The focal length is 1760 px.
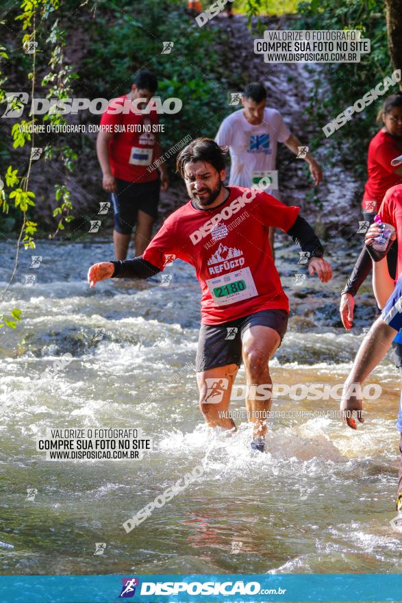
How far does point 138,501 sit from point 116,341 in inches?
316

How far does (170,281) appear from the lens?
2202cm

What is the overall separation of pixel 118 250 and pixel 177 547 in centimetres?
1353

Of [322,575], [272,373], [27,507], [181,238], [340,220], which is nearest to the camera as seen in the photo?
[322,575]

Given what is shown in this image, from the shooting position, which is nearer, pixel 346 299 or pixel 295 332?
pixel 346 299

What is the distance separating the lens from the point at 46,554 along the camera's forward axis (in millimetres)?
7414

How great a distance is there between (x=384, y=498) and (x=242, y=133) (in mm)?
10117

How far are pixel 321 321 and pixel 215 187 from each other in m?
8.50

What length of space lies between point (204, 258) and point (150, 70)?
22558mm

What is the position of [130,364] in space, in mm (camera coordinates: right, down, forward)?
(-623, 553, 15547)

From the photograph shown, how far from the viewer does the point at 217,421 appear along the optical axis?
1086cm

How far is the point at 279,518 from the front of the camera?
8.38m

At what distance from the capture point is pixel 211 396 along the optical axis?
10.8 m

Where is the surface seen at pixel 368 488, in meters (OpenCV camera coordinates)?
(0.87, 0.98, 9.20)

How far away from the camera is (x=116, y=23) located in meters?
33.8

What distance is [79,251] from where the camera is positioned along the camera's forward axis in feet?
86.2

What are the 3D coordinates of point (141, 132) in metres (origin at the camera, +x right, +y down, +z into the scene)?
(-0.69, -1.96, 20.48)

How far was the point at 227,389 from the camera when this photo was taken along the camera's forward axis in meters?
10.8

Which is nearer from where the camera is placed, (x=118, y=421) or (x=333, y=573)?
(x=333, y=573)

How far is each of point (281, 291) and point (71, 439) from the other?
1628 mm

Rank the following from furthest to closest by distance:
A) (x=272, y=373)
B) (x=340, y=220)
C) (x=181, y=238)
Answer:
(x=340, y=220), (x=272, y=373), (x=181, y=238)

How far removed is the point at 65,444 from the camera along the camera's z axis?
35.5ft

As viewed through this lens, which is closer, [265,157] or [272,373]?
[272,373]
